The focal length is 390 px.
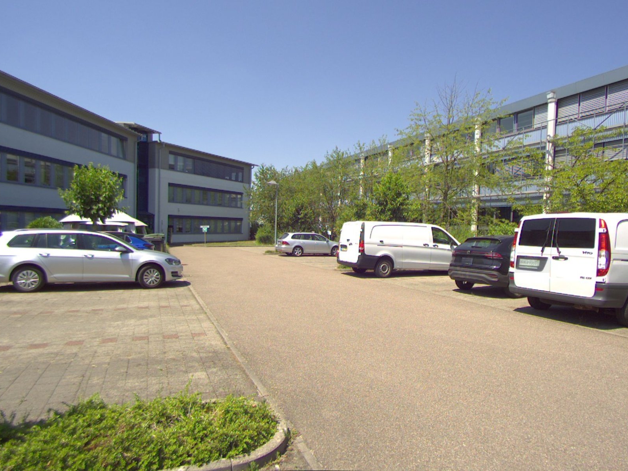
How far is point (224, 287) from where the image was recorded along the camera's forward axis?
10008 mm

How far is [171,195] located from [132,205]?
5786 mm

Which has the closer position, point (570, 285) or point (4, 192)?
point (570, 285)

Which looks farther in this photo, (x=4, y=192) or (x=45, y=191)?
(x=45, y=191)

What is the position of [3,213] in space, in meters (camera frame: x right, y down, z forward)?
(-17.98, -1.21, 22.59)

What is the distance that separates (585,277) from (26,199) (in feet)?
93.4

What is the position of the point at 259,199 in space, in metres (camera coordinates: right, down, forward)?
(-5.56, -3.53, 39.30)

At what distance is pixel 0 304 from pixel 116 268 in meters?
2.78

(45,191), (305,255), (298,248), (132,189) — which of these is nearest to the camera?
(305,255)

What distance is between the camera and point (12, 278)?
8917 mm

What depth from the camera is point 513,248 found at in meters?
7.55

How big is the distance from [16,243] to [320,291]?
23.6 ft

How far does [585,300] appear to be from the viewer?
6266 mm

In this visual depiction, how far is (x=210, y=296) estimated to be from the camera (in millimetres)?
8719

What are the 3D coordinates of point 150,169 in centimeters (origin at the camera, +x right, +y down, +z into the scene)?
(-1632, -631, 3887)

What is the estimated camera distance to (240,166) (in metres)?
50.8

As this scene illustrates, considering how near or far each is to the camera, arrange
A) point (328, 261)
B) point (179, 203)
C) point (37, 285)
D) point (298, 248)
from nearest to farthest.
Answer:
point (37, 285) → point (328, 261) → point (298, 248) → point (179, 203)

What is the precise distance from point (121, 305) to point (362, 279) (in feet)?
21.9

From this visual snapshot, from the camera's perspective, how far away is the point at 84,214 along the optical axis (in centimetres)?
1192

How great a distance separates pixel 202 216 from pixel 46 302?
126 feet

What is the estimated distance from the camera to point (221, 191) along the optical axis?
4782 cm

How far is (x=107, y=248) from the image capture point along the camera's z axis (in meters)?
9.73

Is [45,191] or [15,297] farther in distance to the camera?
[45,191]
